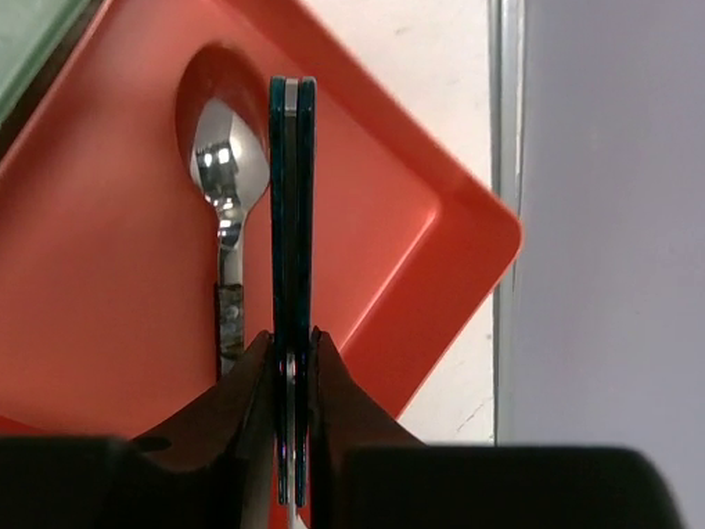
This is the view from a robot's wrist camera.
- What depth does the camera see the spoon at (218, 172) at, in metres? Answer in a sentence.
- The distance from the camera to the spoon at (218, 172) is 0.211 m.
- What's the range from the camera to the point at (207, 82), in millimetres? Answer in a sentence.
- The point at (207, 82) appears at a camera distance of 207 mm.
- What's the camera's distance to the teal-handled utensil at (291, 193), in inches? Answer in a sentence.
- The teal-handled utensil at (291, 193) has a depth from the camera of 4.1 in.
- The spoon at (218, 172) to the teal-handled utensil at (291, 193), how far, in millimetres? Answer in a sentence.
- The distance separating the spoon at (218, 172) and the teal-handled utensil at (291, 193) is roughly 115 mm.
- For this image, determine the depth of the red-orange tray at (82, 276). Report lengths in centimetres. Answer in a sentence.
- The distance from the camera to the red-orange tray at (82, 276) is 21.5 cm.
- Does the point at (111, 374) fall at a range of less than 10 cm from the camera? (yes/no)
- no
